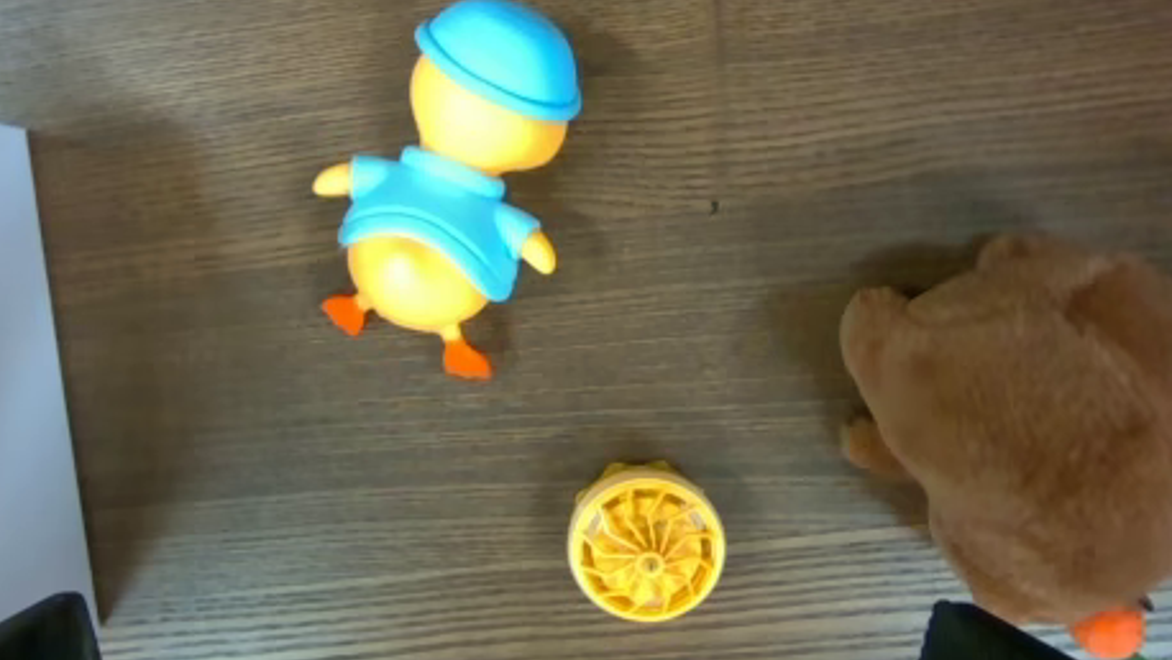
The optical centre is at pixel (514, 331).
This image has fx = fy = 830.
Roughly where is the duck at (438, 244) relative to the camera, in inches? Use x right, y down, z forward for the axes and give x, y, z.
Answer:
[-0.9, -1.0, 9.6]
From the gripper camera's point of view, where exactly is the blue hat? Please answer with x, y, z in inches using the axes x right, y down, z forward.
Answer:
[-0.3, -3.3, 9.4]
